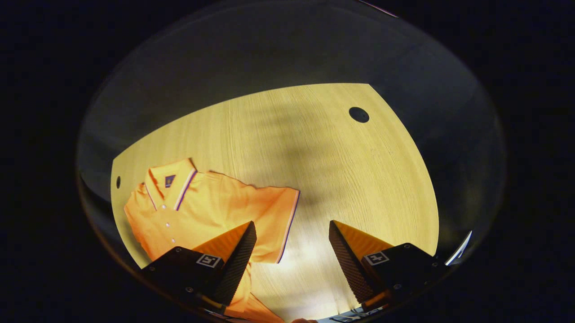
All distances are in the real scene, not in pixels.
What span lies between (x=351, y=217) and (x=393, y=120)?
11.68 inches

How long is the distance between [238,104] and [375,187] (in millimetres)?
366

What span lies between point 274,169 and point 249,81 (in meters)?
0.236

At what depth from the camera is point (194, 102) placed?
0.904ft

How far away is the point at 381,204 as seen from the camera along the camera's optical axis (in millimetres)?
219

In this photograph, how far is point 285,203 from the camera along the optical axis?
22.6 cm

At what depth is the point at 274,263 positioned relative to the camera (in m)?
0.191

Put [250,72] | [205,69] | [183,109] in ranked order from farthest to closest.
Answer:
1. [183,109]
2. [250,72]
3. [205,69]

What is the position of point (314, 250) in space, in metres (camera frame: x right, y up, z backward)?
(0.044, -0.165, -0.201)

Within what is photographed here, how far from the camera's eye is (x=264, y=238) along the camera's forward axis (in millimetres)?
203

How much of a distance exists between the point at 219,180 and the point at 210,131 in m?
0.136

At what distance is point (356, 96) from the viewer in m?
0.314

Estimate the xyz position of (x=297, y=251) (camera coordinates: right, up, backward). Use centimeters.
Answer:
(1.5, -16.5, -20.2)

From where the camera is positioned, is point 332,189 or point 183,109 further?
point 183,109

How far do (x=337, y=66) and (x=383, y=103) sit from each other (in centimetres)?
17.7

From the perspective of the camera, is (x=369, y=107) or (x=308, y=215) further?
(x=369, y=107)

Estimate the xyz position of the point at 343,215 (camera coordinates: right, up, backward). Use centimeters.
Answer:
(9.4, -9.6, -21.8)

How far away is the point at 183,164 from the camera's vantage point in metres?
0.254

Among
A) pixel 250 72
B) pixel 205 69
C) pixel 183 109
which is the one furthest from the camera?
pixel 183 109

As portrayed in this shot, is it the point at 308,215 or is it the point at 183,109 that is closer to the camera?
the point at 308,215

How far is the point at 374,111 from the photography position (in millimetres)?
297

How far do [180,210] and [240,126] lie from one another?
0.243 metres

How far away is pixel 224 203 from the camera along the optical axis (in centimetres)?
22.5
